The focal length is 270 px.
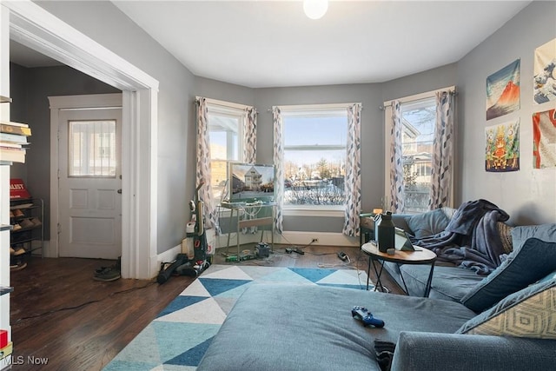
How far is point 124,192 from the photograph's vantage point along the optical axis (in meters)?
3.00

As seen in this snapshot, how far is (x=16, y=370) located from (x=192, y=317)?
1.03 metres

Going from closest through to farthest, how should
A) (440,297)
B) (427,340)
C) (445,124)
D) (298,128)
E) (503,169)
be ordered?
(427,340)
(440,297)
(503,169)
(445,124)
(298,128)

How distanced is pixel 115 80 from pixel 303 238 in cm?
343

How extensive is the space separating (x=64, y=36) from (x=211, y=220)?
8.80 ft

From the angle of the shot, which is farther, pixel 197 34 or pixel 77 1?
pixel 197 34

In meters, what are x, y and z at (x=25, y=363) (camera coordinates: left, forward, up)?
(1.55, 1.63, -1.09)

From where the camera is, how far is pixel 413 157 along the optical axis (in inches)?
160

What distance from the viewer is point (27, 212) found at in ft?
12.1

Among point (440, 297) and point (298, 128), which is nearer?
point (440, 297)

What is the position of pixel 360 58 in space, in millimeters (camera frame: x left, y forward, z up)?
(-1070, 3463, 1653)

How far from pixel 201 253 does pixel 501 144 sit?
357cm

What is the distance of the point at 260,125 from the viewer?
462cm

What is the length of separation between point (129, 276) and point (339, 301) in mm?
2534

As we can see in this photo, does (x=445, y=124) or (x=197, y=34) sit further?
(x=445, y=124)

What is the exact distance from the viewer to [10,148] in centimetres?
130

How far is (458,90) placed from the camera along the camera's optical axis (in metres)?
3.55

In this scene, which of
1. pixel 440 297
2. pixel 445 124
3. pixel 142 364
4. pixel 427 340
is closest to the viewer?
pixel 427 340

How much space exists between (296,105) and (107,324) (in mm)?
3837

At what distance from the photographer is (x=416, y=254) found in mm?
1939

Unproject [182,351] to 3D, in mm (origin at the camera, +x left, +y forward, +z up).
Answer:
(617, 1724, -1076)

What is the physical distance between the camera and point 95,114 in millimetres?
3707

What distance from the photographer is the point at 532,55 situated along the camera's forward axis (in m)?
2.36
